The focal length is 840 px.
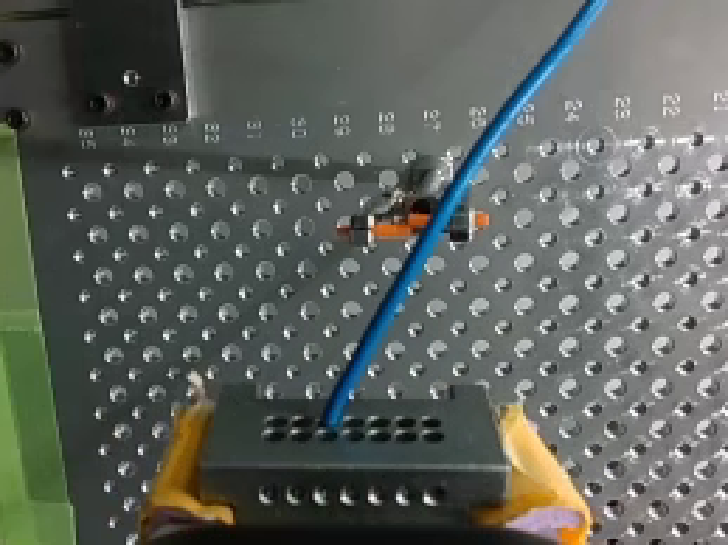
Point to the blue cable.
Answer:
[473, 167]

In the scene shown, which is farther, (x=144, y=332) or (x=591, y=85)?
(x=144, y=332)

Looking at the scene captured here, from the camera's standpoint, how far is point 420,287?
0.395 metres

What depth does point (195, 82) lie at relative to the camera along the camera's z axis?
0.385 meters

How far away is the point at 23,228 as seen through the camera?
406mm

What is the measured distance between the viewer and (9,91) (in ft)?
1.292

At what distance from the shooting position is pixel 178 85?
38.0 cm

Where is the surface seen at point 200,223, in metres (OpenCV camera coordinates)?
(-0.077, -0.023, 0.397)

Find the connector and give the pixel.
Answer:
(355, 442)

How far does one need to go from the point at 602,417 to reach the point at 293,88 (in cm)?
20.7

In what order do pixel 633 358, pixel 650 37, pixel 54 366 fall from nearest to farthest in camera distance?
pixel 650 37, pixel 633 358, pixel 54 366

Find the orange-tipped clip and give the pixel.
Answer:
(414, 220)

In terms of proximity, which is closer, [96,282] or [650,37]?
[650,37]

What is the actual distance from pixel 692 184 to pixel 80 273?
0.931ft

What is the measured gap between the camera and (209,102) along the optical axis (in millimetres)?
385

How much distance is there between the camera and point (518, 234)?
15.05 inches

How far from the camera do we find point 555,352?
1.283 ft

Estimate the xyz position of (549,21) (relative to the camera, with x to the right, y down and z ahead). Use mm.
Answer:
(78, -105, 365)

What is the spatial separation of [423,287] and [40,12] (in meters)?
0.213

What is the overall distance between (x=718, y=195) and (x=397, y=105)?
0.469ft
